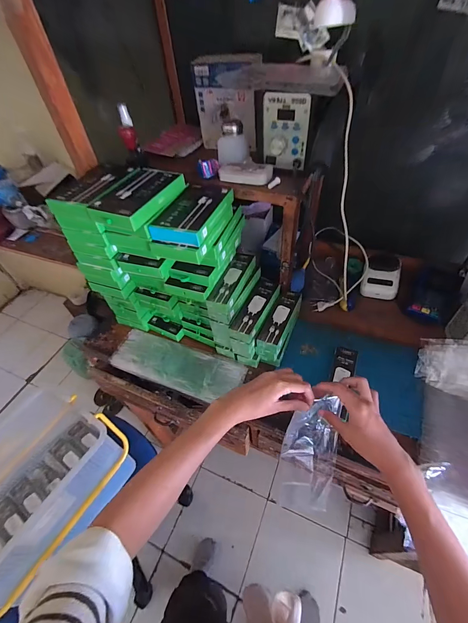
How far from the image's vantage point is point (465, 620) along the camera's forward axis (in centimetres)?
26.9

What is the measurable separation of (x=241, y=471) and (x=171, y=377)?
73.5 cm

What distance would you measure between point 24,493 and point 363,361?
85.2cm

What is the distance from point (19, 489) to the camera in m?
0.685

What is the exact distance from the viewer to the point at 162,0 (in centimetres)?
59.2

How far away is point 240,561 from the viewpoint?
984 mm

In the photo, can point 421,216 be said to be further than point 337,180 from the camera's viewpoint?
Yes

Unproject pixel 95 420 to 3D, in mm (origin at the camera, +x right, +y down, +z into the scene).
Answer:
(-315, 247, 647)

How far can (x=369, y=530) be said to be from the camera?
1.006 meters

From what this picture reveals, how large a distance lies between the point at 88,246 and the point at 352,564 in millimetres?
1264

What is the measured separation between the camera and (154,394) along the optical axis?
0.611 meters

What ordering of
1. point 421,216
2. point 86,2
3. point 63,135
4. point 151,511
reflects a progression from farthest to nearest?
1. point 421,216
2. point 86,2
3. point 63,135
4. point 151,511

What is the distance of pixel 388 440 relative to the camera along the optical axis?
0.362 metres

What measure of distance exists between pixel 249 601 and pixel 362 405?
0.329 meters

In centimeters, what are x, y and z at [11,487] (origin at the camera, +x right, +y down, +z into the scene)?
(-53.1, 42.1, 68.0)

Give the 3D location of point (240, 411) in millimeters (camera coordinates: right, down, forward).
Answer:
(9, 142, 402)

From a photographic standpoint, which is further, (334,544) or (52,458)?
(334,544)

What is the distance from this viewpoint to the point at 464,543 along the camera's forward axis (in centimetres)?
42.2

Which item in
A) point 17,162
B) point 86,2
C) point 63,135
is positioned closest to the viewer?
point 63,135

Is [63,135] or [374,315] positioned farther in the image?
[374,315]

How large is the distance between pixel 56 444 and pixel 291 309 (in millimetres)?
702

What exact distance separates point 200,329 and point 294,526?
90.5cm

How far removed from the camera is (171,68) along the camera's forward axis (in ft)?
2.227
